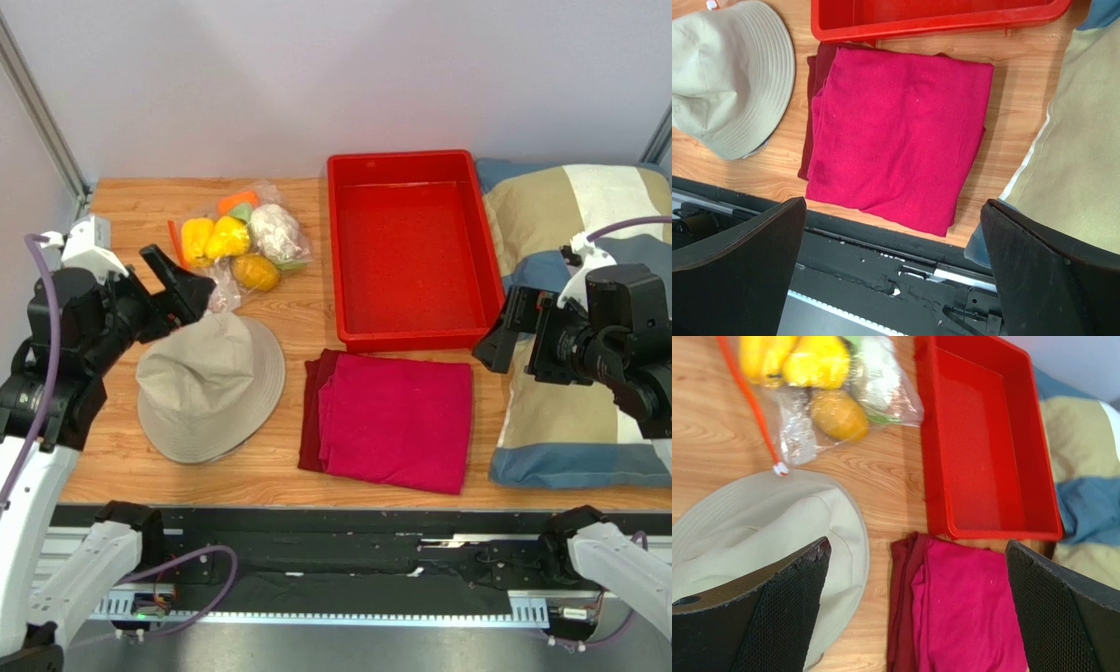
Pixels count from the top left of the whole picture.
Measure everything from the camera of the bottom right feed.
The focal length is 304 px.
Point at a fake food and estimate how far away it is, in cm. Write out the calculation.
Position in the image: (816, 378)
Edges: (784, 363), (850, 363)
Span in pixels = 850 − 784 = 66 px
True span ≈ 8.3 cm
Distance = focal length × true span / span in pixels = 304 × 8.3 / 66 = 38.2 cm
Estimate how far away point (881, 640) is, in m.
0.43
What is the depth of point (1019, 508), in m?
0.66
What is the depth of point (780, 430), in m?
0.39
